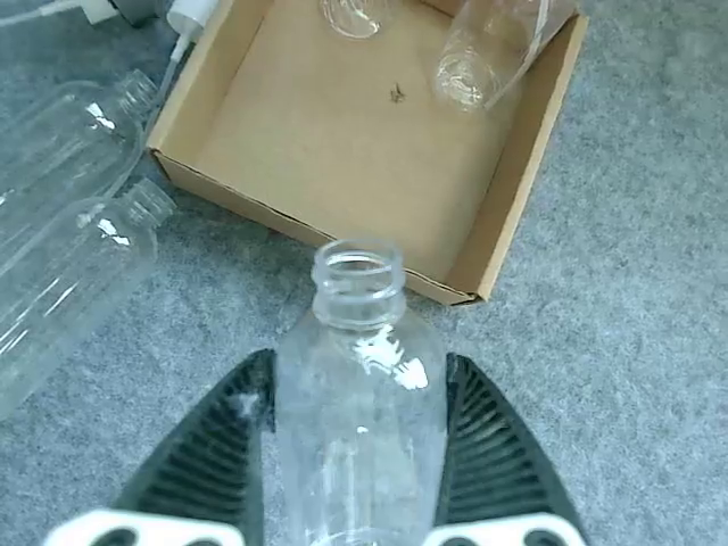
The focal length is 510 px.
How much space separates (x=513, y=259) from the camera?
0.267m

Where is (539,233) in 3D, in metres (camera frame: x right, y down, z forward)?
(0.086, -0.021, 0.271)

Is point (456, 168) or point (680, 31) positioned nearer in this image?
point (456, 168)

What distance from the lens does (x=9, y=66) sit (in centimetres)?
23.8

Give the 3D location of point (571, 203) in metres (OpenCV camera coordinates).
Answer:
(0.105, -0.038, 0.277)

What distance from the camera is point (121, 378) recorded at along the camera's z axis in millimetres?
227

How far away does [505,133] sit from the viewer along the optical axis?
0.274 meters

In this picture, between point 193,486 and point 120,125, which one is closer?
point 193,486

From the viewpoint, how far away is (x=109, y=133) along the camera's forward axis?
24.1 centimetres

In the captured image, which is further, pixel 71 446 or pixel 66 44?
pixel 66 44

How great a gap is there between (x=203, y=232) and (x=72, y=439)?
10.5 cm

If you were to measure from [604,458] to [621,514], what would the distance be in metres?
0.028

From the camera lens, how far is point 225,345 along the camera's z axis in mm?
236

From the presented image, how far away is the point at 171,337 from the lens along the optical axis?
0.233 m

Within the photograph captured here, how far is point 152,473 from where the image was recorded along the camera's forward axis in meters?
0.082

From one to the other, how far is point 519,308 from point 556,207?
0.195 feet

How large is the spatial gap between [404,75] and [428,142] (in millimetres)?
38

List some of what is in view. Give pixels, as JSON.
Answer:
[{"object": "clear bottle", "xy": [362, 410]}]
